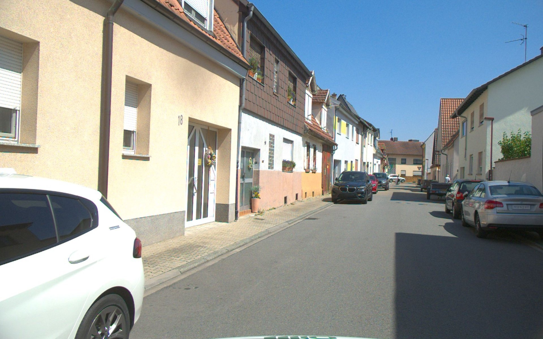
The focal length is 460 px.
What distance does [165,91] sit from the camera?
29.4ft

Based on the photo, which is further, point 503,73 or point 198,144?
point 503,73

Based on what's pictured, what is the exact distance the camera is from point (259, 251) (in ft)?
29.5

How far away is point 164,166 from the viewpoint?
29.6 ft

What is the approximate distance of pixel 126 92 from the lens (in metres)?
8.25

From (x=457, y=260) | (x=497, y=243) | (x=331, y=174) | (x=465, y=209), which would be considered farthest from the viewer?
(x=331, y=174)

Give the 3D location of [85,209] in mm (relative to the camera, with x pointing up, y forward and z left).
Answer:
(-304, 3427, 1428)

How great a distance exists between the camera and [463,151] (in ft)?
115

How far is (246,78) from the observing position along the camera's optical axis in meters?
13.6

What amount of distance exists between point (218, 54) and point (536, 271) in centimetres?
784

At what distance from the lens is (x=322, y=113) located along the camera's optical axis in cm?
2960

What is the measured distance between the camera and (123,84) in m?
7.58

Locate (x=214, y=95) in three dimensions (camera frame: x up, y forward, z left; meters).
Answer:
(1.68, 11.36, 1.52)

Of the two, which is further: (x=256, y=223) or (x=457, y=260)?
(x=256, y=223)

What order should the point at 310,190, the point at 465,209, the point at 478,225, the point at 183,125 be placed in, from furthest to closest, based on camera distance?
the point at 310,190 > the point at 465,209 > the point at 478,225 > the point at 183,125

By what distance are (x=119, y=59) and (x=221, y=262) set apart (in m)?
3.65

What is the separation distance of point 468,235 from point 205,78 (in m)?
7.91

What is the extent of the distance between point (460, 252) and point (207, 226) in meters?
5.92

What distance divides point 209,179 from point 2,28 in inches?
288

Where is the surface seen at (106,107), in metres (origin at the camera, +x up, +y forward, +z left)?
(0.87, 7.00, 2.60)

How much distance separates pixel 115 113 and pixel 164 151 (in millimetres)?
1718

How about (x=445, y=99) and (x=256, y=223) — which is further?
(x=445, y=99)

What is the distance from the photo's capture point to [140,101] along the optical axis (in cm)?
859
